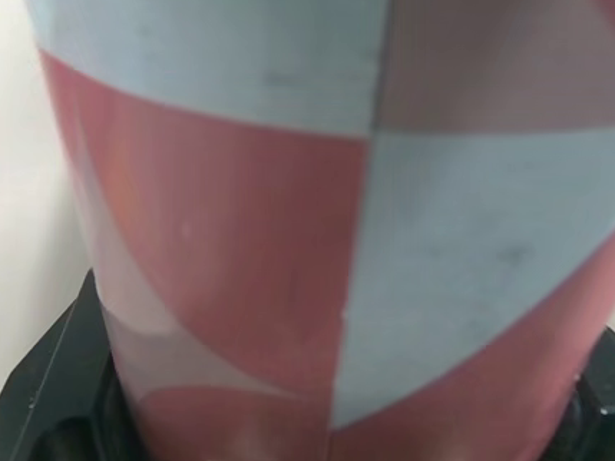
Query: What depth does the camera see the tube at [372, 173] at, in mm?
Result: 44 millimetres
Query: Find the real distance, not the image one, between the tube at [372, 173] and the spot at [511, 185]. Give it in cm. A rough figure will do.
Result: 1 centimetre
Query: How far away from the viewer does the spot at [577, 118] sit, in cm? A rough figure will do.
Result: 4 centimetres
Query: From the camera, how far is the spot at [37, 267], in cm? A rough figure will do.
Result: 15 centimetres
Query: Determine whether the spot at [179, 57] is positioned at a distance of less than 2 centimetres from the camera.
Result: no
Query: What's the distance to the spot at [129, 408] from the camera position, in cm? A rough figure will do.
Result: 6 centimetres
